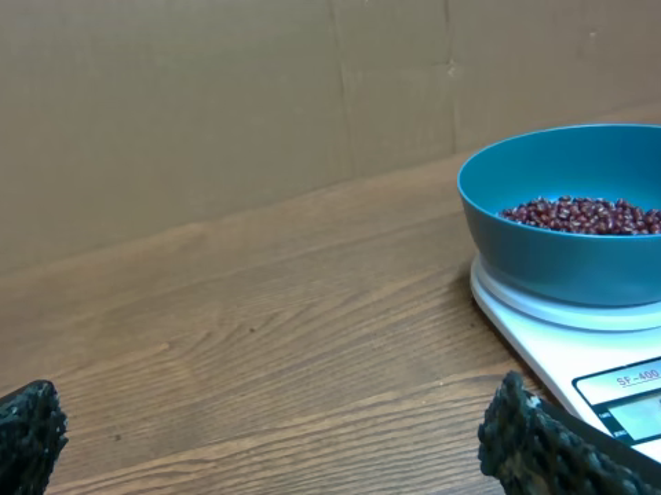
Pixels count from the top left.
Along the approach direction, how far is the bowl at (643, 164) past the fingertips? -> 25.0 cm.
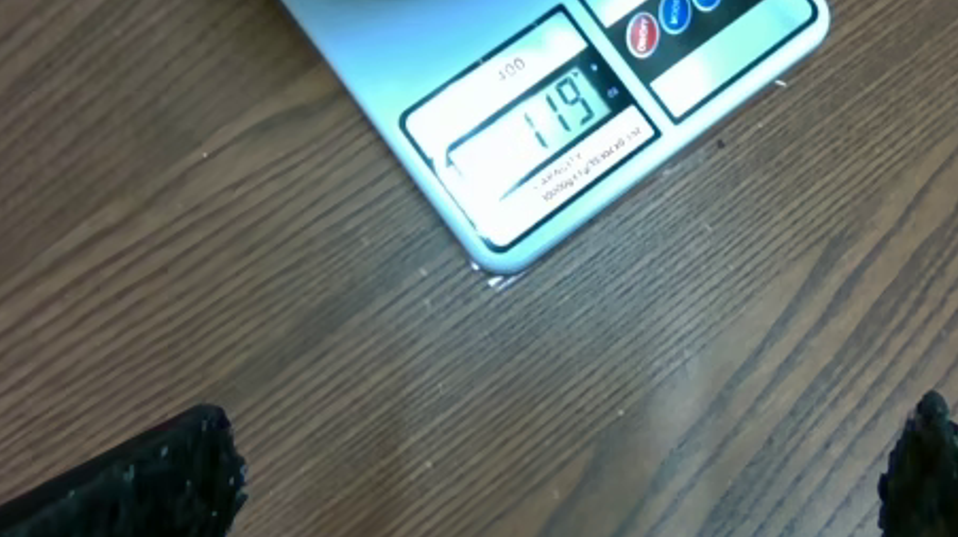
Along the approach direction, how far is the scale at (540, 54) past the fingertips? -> 15.7 cm.
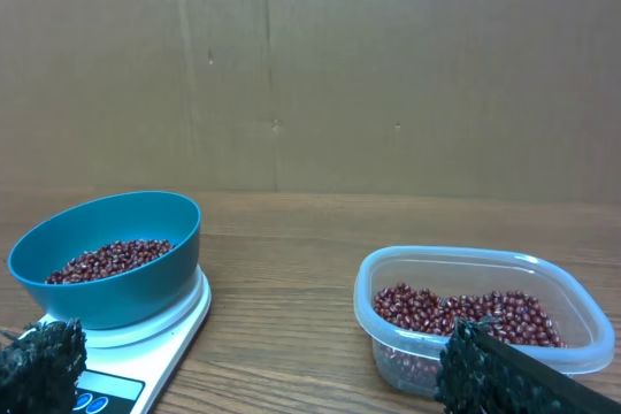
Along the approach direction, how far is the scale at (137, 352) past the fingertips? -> 15.8 cm.
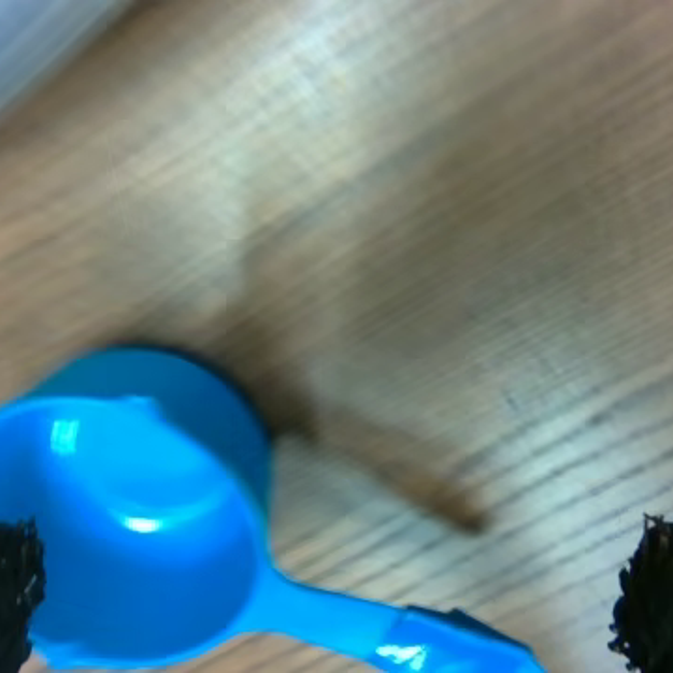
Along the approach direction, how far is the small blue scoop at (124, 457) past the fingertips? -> 8.8 cm.
